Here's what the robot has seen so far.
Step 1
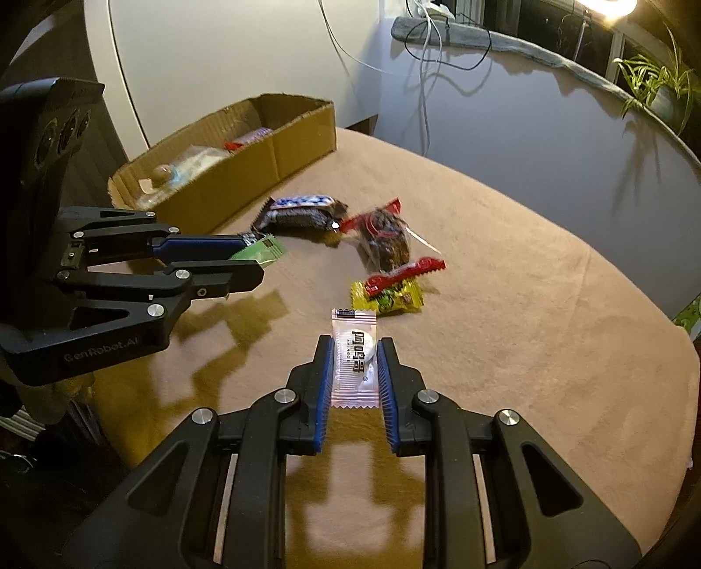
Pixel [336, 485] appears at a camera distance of 11.5 centimetres.
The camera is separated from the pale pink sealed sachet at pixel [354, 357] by 11.6 centimetres.
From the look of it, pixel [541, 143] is 44.8 centimetres from the camera.
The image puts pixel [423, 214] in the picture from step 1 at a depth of 23.4 centimetres.
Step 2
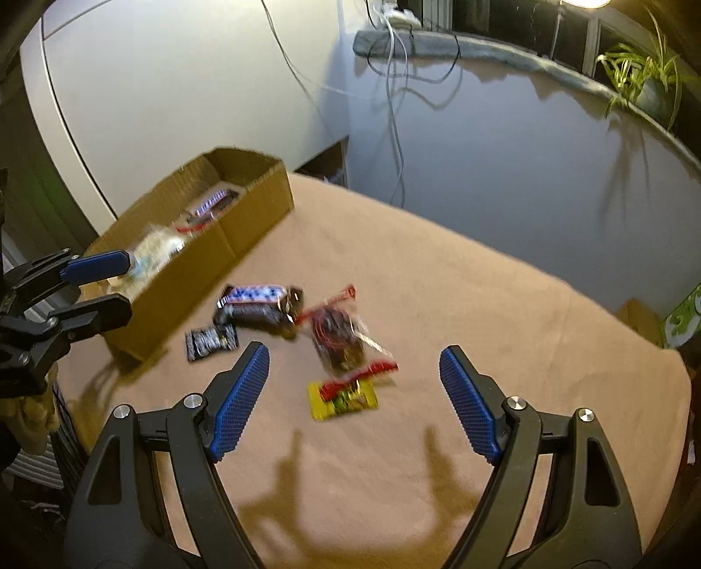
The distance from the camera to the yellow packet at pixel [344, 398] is 17.0 centimetres.
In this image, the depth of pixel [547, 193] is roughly 47.3 centimetres.
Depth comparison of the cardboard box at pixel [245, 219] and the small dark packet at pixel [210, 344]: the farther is the cardboard box.
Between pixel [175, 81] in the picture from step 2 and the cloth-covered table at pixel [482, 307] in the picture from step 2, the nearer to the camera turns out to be the cloth-covered table at pixel [482, 307] in the picture from step 2.
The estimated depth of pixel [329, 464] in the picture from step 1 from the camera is 12.3 centimetres.
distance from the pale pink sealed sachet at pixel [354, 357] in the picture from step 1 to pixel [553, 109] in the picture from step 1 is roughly 64.2 centimetres
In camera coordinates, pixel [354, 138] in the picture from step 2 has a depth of 70.3 centimetres.
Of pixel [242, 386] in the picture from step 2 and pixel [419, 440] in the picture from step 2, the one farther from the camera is pixel [419, 440] in the picture from step 2.
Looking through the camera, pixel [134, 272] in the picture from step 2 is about 20.8 centimetres away.
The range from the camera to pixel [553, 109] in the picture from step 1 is 37.5 centimetres.
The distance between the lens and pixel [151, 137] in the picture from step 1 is 28.9 centimetres.
